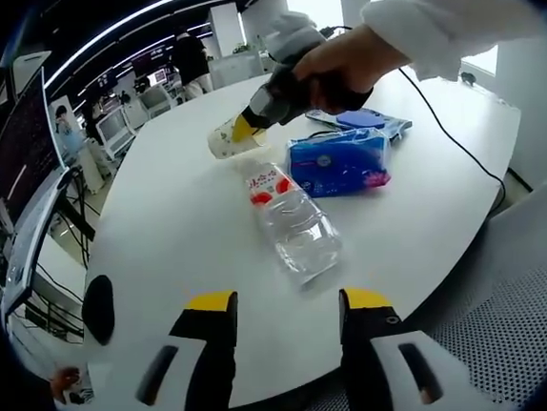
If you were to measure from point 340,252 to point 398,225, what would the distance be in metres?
0.077

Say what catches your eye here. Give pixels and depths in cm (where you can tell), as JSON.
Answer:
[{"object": "flat blue packet", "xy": [363, 120], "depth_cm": 35.4}, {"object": "broad white round-edged table", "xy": [177, 214], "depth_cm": 28.9}, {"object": "black cable", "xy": [454, 137]}, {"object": "red-and-white label", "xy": [268, 185], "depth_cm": 20.0}, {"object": "white sleeve", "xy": [435, 26]}]

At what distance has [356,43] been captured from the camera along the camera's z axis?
0.439 feet

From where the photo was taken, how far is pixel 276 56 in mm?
189

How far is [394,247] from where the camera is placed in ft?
0.589

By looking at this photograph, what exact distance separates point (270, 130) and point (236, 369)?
0.417 m

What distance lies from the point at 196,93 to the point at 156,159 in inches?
97.86

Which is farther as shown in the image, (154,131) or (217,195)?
(154,131)

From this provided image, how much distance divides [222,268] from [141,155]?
52.9cm

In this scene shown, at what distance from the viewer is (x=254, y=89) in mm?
738

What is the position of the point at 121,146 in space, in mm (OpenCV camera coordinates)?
(-2047, -766, 2027)

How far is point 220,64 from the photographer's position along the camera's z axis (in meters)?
1.377

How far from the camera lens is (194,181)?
338 mm

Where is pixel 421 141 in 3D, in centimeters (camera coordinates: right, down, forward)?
(28.1, -12.3, 29.3)

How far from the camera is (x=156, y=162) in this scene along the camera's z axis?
1.469ft

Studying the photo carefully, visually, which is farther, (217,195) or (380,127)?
(380,127)

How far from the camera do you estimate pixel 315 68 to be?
0.174 meters

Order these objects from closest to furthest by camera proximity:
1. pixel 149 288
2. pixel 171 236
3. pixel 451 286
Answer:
pixel 451 286
pixel 149 288
pixel 171 236
